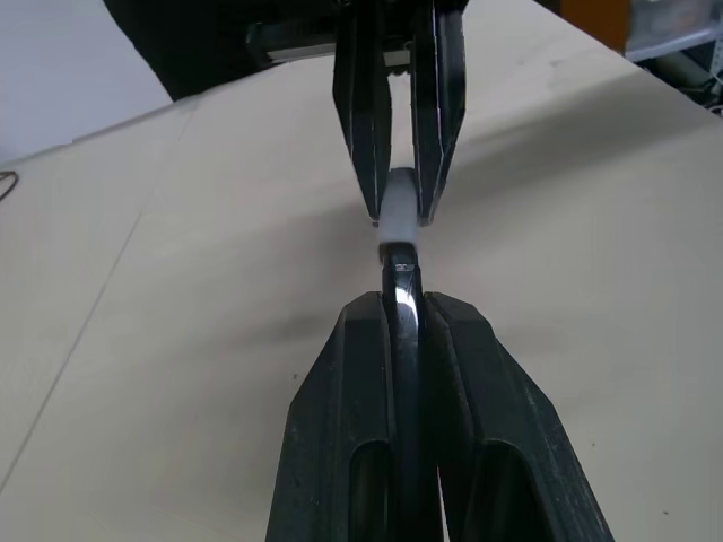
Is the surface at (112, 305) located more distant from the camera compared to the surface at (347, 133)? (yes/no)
yes
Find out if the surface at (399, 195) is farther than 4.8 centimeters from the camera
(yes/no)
yes
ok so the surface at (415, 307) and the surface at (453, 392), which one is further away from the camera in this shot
the surface at (415, 307)
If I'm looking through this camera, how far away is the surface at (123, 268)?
33.7 centimeters
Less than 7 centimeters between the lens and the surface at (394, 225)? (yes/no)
no
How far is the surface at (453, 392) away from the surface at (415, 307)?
2.6 centimeters
